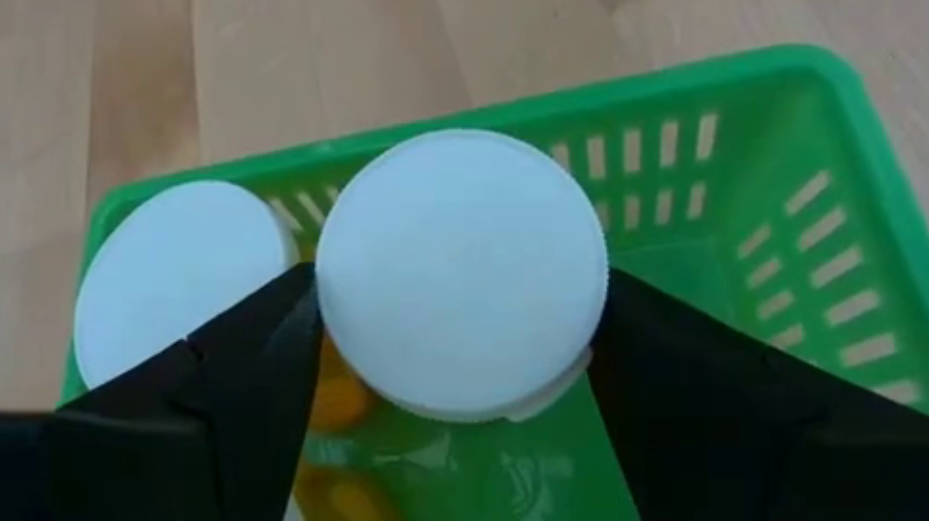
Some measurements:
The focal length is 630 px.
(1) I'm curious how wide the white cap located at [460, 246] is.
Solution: 4.4 cm
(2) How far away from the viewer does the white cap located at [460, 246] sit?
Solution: 9.8 cm
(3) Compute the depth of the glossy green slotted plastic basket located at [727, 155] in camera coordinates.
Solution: 12.9 cm
